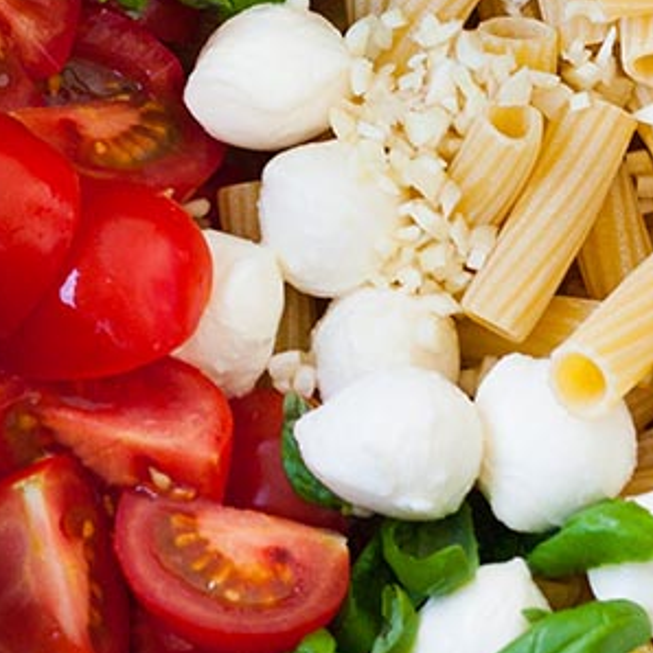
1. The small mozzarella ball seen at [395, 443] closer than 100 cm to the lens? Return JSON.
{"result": true}
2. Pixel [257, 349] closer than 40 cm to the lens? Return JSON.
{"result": false}
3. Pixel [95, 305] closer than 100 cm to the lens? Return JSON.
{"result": true}
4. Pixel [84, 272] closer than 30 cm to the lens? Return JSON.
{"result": false}
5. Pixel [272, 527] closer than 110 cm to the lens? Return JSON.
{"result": true}
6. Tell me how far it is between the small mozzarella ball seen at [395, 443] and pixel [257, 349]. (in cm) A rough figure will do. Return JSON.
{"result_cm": 4}
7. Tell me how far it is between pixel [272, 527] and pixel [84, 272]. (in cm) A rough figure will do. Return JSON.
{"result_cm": 5}
